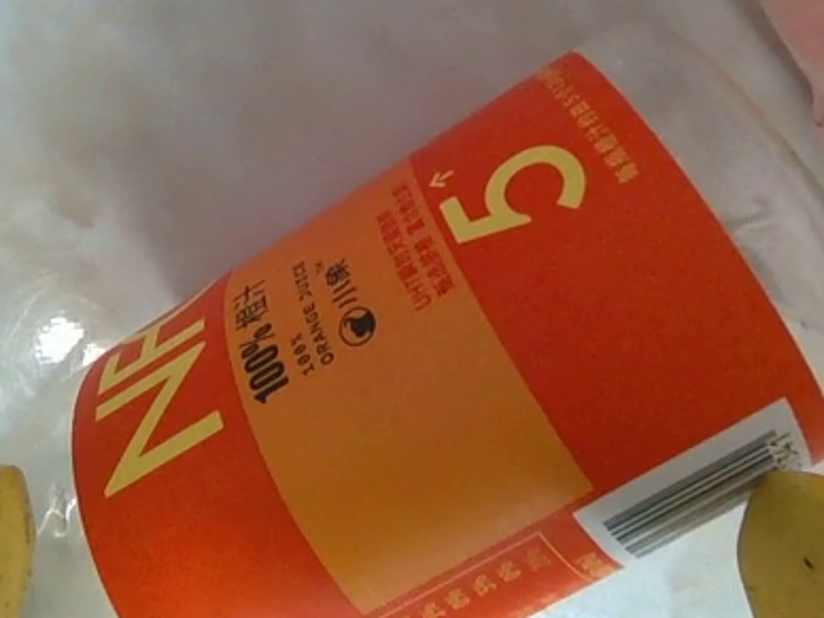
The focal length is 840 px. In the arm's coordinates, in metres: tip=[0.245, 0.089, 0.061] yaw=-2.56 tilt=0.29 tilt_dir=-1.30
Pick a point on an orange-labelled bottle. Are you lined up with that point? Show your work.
Orange-labelled bottle: pixel (438, 391)
Where the gripper would land: (387, 511)
Offset right in the image ≈ 0.005 m
Offset up in the image ≈ 0.016 m
Image right, in the arm's axes = (cos(yaw), sin(yaw)) = (cos(-2.56), sin(-2.56)) = (-0.836, -0.549)
Image up, in the arm's axes = (-sin(yaw), cos(yaw)) = (0.549, -0.836)
Move = offset right * image right + offset up * image up = 0.005 * (-0.836, -0.549) + 0.016 * (0.549, -0.836) = (0.005, -0.016) m
Target = tip + move = (0.245, 0.089) + (0.005, -0.016) = (0.250, 0.073) m
Distance to move = sqrt(0.005^2 + (-0.016)^2) = 0.017 m
Lined up (within 0.02 m)? 0.017 < 0.02, so yes
